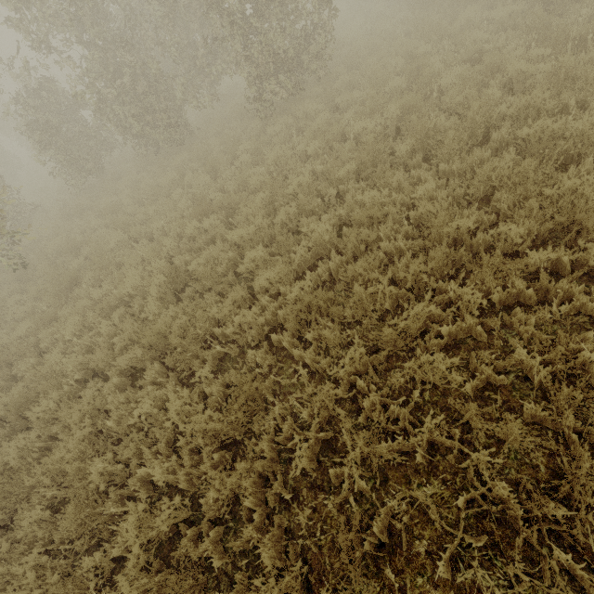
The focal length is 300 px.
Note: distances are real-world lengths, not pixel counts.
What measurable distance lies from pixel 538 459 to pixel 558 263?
2.38m

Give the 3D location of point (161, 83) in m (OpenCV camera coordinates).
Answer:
(-5.29, -8.34, 11.63)

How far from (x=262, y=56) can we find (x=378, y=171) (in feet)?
21.3

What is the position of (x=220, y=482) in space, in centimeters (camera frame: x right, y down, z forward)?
(-92, 222, 355)

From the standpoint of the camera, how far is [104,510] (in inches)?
163

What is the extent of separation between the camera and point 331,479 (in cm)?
320

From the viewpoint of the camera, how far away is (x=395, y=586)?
2584 millimetres

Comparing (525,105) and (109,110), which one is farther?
(109,110)

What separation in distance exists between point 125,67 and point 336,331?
12.2 metres

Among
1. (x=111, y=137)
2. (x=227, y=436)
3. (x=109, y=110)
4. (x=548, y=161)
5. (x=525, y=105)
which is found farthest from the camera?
(x=111, y=137)

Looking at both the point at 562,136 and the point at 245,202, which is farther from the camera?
the point at 245,202

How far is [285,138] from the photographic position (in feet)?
29.1

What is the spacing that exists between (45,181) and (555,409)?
26.2 meters

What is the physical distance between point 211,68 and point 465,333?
1325cm

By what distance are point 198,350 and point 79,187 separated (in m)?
13.1

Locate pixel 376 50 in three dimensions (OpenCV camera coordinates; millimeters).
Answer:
(2793, -8673, 10453)

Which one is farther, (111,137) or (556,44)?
(111,137)

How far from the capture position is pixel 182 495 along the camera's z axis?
3.97 m

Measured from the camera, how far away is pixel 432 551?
8.99 feet

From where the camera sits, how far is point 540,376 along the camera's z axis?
304 cm

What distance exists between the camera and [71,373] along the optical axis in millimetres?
6023

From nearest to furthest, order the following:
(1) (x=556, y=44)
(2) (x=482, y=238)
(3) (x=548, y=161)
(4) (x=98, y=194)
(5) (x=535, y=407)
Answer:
(5) (x=535, y=407)
(2) (x=482, y=238)
(3) (x=548, y=161)
(1) (x=556, y=44)
(4) (x=98, y=194)

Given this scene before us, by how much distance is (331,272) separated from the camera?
532 cm
